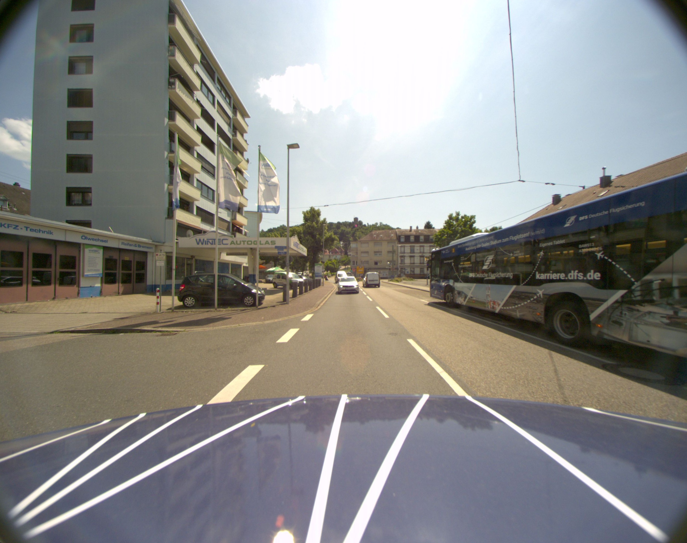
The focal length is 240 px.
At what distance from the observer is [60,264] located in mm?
12884

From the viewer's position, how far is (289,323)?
8.78m

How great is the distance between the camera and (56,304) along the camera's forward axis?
1212 cm

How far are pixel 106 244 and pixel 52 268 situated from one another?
3079 mm

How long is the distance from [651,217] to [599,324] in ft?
6.15

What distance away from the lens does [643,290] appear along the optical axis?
3637mm

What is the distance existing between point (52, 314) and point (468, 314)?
58.1 feet

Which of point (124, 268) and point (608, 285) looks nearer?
point (608, 285)

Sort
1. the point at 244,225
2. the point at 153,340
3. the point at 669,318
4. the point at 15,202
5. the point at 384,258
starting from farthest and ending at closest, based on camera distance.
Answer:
the point at 384,258 → the point at 15,202 → the point at 244,225 → the point at 153,340 → the point at 669,318

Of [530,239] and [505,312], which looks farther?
[505,312]

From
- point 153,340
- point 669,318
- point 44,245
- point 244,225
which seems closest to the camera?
point 669,318

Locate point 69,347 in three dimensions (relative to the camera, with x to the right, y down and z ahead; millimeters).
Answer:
(-6870, 1819, 6006)

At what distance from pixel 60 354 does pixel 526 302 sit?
36.1 ft

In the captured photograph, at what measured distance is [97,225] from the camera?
19.2 metres

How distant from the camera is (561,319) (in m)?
5.15

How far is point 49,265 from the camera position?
14469mm

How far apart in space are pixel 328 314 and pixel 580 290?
8.03m

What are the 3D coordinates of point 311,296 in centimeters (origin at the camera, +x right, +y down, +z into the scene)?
(-249, 164, 1788)

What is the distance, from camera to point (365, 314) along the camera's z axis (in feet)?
33.1

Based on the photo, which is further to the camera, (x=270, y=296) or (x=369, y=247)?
(x=369, y=247)

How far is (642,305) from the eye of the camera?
3707 millimetres

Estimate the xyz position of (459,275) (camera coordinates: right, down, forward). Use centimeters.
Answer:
(476, 3, 1004)

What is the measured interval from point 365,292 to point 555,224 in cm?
1735
